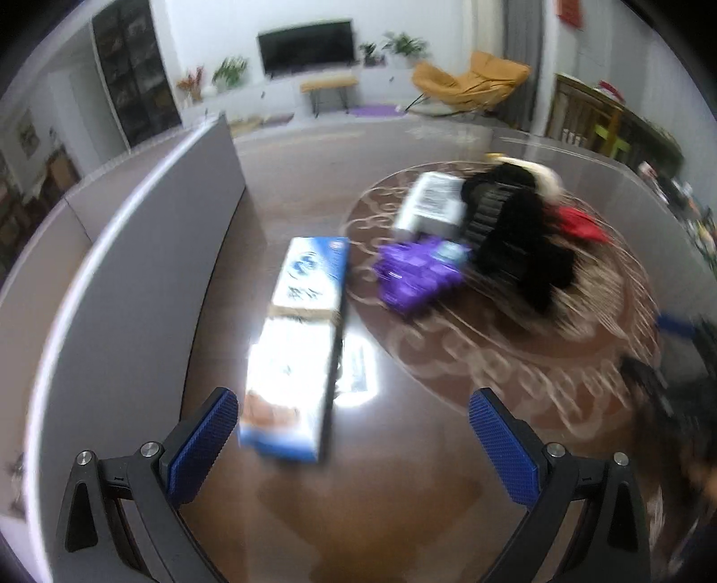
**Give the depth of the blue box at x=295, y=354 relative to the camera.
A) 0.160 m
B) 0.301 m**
A

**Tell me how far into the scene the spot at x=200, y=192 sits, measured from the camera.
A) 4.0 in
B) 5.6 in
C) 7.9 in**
C

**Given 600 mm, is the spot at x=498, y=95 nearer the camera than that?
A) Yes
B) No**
B

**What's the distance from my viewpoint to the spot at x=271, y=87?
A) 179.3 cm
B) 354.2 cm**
A

